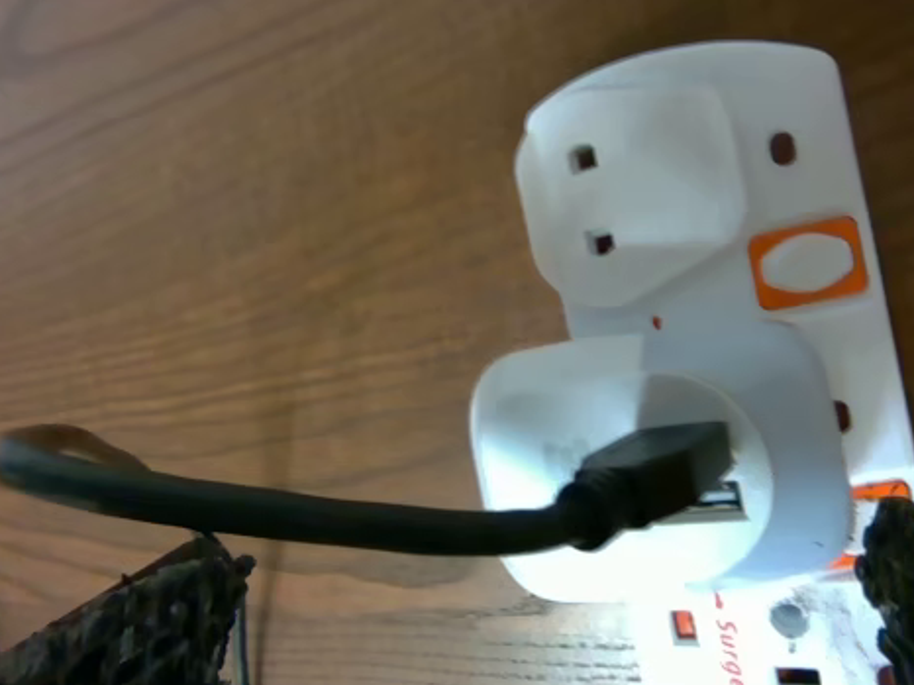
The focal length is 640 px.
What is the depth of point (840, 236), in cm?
12.5
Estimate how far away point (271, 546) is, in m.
0.233
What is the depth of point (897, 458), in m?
0.127
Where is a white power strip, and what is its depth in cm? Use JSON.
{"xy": [687, 167], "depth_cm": 13.0}
